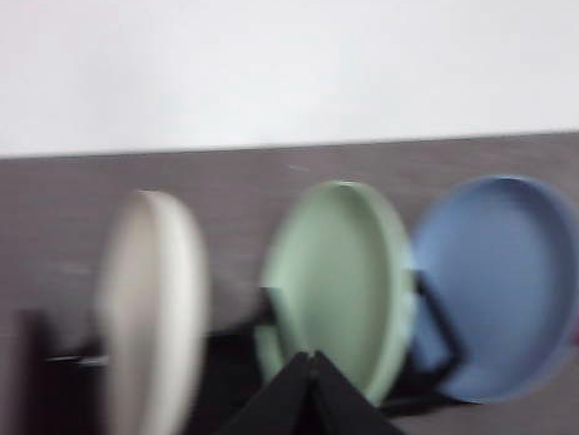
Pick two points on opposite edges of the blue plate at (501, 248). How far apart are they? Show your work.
Physical span ≈ 19.1 cm
Edges: (489, 177), (527, 391)
Apparent span = √((527 - 489)² + (391 - 177)²) = 217 px
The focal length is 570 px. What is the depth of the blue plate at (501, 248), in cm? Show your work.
Distance = focal length × physical span / apparent span = 570 × 19.1 / 217 = 50.2 cm
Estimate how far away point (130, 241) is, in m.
0.45
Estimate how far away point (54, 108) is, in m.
0.67
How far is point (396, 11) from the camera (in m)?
0.70
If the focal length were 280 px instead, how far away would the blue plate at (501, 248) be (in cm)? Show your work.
Distance = focal length × physical span / apparent span = 280 × 19.1 / 217 = 24.6 cm
